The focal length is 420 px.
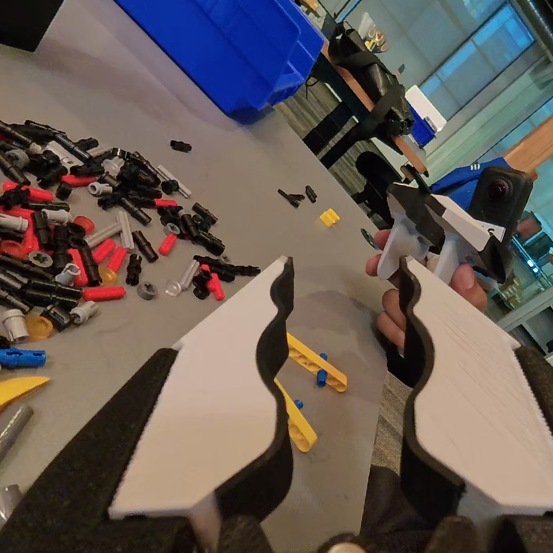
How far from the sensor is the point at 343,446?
0.218 meters

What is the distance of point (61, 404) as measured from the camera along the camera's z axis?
0.463 ft

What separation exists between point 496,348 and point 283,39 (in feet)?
1.187

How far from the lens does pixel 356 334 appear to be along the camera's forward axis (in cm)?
31.7

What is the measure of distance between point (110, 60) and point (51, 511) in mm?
326

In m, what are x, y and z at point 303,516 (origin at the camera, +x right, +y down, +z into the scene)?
(0.012, 0.102, 0.170)

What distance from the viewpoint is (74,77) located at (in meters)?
0.275

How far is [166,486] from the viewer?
6.7 cm

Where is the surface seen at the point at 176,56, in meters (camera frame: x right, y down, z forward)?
(-0.083, -0.195, 0.411)

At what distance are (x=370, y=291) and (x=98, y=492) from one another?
35.4 cm

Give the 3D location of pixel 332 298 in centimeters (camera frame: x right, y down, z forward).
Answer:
(4.8, 2.0, 33.0)

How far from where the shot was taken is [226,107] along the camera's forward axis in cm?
42.0

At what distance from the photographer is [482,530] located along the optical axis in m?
0.057

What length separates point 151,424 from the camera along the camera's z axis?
0.079 metres

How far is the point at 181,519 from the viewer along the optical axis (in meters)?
0.062
